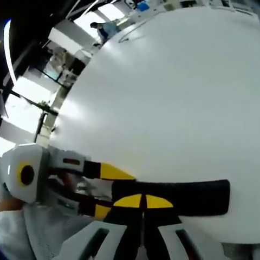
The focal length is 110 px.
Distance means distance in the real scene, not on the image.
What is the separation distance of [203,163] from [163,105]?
0.106m

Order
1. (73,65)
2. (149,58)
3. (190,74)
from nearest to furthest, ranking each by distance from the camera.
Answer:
(190,74), (149,58), (73,65)

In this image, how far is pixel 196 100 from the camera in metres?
0.139

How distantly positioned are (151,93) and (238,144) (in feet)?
0.538

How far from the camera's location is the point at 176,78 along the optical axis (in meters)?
0.177

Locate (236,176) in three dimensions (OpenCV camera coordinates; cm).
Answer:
(11.2, 4.8, 7.5)

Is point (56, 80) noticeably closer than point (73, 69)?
Yes

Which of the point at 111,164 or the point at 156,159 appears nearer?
the point at 156,159

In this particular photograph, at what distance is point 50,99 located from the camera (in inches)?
97.24

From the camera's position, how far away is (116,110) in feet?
0.802

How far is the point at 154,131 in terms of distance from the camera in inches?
6.48

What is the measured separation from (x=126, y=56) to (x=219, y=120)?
1.205 feet

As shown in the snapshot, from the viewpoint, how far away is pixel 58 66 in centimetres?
187.3

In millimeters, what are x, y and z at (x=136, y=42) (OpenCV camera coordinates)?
(14, -377, 381)

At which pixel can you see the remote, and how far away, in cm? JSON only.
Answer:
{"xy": [185, 196], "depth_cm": 8.8}

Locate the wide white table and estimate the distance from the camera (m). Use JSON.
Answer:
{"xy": [195, 97], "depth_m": 0.141}

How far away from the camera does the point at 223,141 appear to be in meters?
0.099

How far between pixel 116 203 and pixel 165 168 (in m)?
0.079

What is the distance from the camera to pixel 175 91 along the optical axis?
0.167 m
